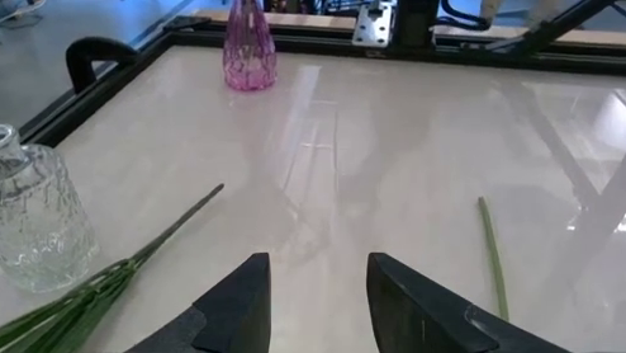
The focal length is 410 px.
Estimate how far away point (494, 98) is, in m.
0.492
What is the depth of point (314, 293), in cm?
28.0
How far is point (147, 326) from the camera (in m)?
0.261
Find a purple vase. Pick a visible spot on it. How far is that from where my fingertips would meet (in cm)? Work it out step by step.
Where the fingertips would meet: pixel (319, 273), depth ≈ 11.0 cm
Purple vase: pixel (250, 60), depth ≈ 49.6 cm
Ahead = object depth - fingertip depth = 49.6 - 11.0 = 38.6 cm
Right of the fingertips ≈ -4.8 cm
Down from the fingertips ≈ -19.0 cm
Straight-line distance = √(ahead² + right² + down²) = √(38.6² + (-4.8)² + (-19.0)²) = 43.3 cm
